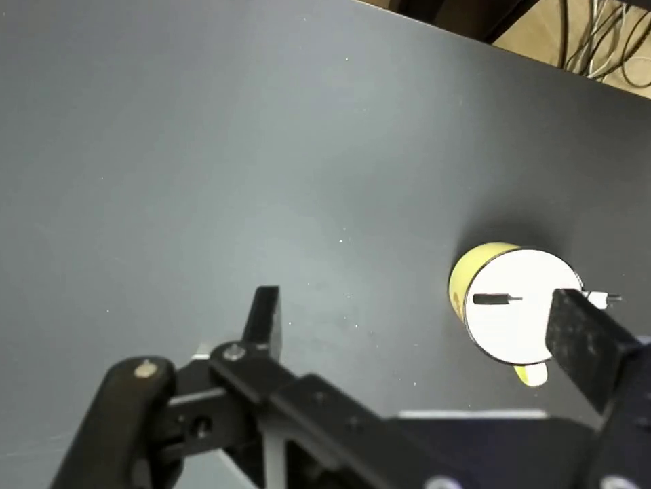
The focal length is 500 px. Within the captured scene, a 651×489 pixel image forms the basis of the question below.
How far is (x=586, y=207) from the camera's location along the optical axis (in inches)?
18.76

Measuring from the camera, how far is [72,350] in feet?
1.706

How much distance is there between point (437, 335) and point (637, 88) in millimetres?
1138

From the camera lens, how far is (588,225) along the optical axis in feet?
1.570

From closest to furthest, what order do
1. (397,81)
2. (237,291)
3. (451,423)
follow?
(451,423) → (397,81) → (237,291)

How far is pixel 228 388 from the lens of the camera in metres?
0.106

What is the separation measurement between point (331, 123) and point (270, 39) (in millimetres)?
96

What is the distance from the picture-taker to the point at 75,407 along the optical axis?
0.529 metres

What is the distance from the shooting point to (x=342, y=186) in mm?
483

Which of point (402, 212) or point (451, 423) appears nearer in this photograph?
point (451, 423)

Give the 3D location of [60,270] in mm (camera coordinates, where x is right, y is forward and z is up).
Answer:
(-272, 509, -27)

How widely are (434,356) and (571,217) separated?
189mm

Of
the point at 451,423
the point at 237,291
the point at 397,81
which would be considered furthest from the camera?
the point at 237,291

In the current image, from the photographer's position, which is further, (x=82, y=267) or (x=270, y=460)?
(x=82, y=267)

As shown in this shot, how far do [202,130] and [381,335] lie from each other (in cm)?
26.8

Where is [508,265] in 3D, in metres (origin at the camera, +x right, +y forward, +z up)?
(0.156, 0.424, -0.018)

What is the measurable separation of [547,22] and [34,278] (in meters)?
1.296

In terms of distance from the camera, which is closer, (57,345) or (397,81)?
(397,81)

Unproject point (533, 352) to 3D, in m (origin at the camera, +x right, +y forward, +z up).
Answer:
(0.170, 0.408, -0.089)

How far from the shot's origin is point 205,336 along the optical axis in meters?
0.510

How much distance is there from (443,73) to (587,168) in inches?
6.42

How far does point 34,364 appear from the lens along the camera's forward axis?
0.525 metres

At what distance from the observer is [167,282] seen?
0.505 meters
